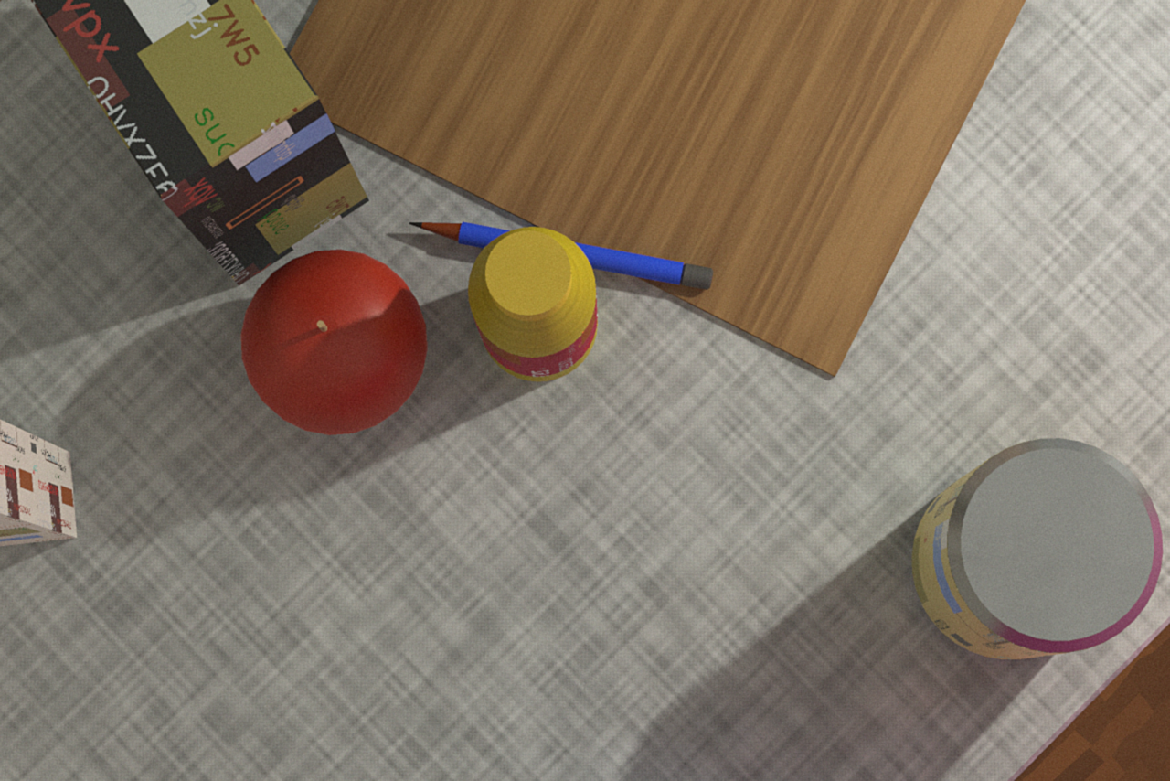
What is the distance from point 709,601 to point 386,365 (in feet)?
0.52

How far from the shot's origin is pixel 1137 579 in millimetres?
812

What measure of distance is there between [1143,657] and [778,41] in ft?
2.80

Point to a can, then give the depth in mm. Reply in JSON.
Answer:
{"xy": [1038, 551], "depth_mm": 814}

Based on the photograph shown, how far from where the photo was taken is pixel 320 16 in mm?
953

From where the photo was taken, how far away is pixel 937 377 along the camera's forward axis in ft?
3.06

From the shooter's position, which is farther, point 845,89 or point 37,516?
point 845,89

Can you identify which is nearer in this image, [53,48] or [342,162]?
[342,162]

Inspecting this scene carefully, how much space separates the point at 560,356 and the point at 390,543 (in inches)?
4.26

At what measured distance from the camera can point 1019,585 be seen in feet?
2.67

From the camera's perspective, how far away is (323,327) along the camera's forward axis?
86.5 centimetres

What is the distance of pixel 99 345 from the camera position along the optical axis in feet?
3.08

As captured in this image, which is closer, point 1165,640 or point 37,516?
point 37,516

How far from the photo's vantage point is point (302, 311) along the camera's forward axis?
0.88 m

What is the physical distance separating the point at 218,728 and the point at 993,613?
30.6 cm

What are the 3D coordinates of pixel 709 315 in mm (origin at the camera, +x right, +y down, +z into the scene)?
(49, -29, 938)

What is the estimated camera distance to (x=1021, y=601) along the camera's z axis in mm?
811

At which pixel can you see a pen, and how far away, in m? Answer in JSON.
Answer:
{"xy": [593, 252], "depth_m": 0.930}

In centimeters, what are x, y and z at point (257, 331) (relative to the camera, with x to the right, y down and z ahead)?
(-12.2, -2.2, 88.3)
